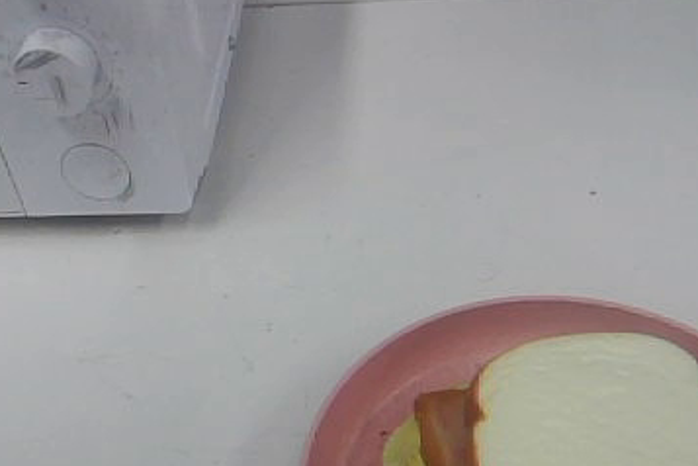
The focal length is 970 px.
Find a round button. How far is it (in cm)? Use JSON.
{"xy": [96, 171], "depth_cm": 50.9}
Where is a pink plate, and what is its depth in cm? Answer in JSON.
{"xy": [440, 353], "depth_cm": 44.9}
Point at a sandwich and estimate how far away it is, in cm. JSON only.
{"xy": [587, 449], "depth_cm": 36.1}
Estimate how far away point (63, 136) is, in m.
0.494
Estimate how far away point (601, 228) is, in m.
0.523
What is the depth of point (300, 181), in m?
0.568
